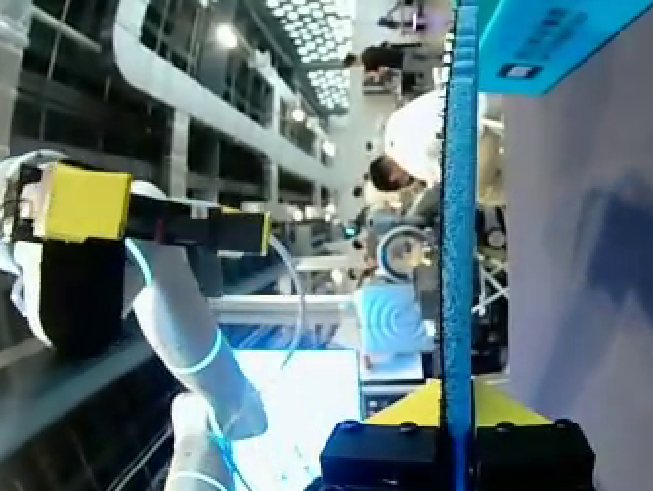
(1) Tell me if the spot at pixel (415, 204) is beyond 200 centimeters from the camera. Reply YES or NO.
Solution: YES
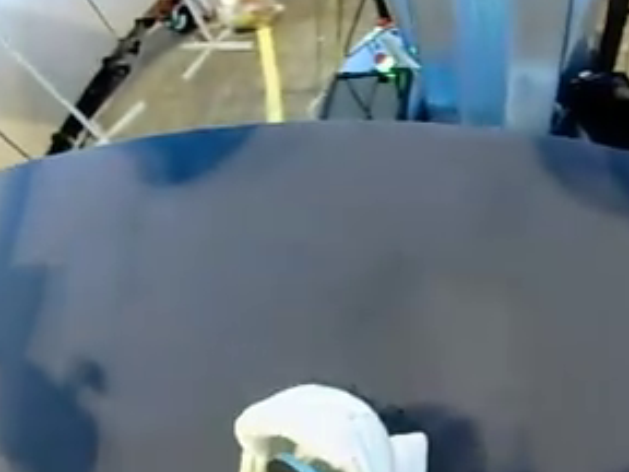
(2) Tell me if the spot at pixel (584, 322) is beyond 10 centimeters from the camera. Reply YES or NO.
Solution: YES
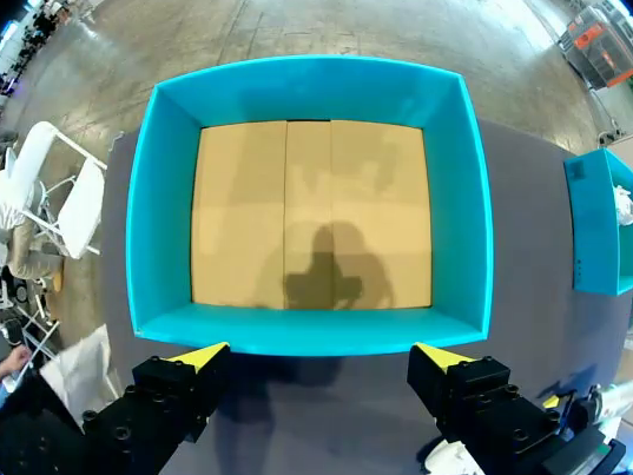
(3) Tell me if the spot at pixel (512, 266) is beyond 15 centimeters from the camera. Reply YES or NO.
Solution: YES
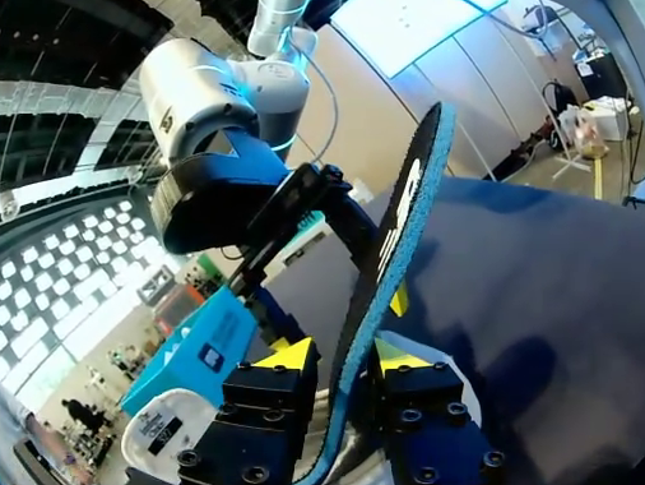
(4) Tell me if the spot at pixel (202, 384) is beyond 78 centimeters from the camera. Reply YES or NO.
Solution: NO
